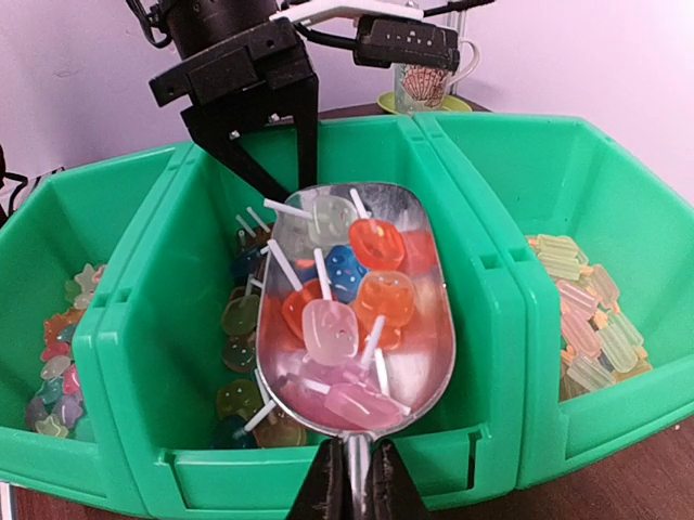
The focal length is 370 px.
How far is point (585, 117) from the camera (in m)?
0.46
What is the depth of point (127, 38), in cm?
38.1
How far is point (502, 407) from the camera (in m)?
0.09
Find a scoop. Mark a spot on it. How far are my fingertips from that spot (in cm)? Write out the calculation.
Where the fingertips would meet: at (358, 454), depth ≈ 9.2 cm
Scoop: at (360, 400), depth ≈ 9.4 cm
Ahead = object depth − fingertip depth = 9.4 − 9.2 = 0.2 cm
Right of the fingertips ≈ 0.1 cm
Down from the fingertips ≈ -1.6 cm
Distance = √(ahead² + right² + down²) = √(0.2² + 0.1² + (-1.6)²) = 1.6 cm
